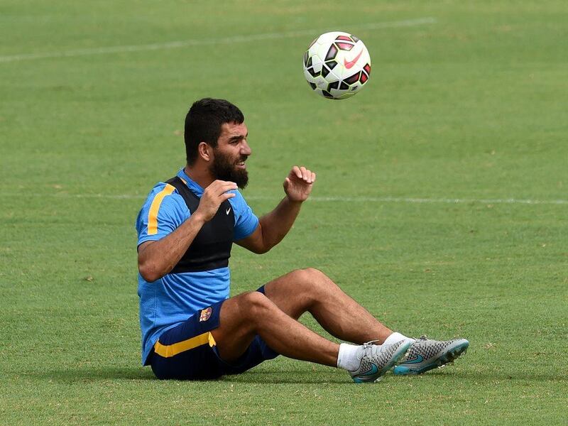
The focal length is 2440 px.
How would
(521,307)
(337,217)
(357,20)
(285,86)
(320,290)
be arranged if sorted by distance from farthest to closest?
(357,20) → (285,86) → (337,217) → (521,307) → (320,290)

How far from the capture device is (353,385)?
13.8 meters

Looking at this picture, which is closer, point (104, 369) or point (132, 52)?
point (104, 369)

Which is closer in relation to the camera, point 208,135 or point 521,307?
point 208,135

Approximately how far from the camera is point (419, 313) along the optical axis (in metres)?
18.0

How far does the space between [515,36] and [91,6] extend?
1504 centimetres

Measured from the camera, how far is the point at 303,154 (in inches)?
1299

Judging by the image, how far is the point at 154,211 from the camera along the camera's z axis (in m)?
14.2

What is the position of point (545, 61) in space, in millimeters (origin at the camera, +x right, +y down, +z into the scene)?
(5009, -2902, 46750)

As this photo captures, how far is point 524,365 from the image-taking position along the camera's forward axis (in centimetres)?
1479

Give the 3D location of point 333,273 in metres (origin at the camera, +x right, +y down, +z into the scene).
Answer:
(0.43, 0.52, 21.11)

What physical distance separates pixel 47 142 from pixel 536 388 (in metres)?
21.9

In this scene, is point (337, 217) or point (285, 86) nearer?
point (337, 217)

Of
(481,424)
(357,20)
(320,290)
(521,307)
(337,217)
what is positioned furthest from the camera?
(357,20)

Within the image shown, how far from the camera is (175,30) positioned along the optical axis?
5575 cm

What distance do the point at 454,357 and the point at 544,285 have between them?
5.79 m

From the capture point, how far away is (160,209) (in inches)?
561

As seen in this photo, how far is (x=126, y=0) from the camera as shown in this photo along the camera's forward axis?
66.1 m

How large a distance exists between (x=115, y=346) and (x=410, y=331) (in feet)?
6.73

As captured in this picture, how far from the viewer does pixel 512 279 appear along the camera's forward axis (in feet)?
66.7

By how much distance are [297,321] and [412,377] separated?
87cm

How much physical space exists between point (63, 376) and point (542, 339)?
11.0 ft

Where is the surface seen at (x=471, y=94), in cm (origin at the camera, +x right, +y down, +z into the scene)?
(312, -197, 4072)
